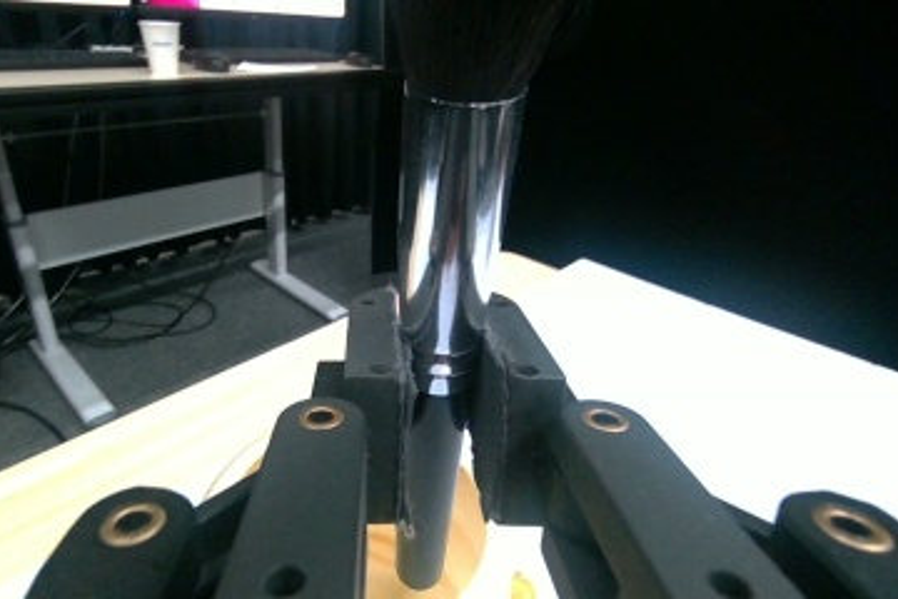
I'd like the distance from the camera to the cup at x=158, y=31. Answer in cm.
99.6
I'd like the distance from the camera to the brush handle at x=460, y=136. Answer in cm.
6.7
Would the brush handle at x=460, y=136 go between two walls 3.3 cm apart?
yes
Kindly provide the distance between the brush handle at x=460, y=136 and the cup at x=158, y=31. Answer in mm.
1127
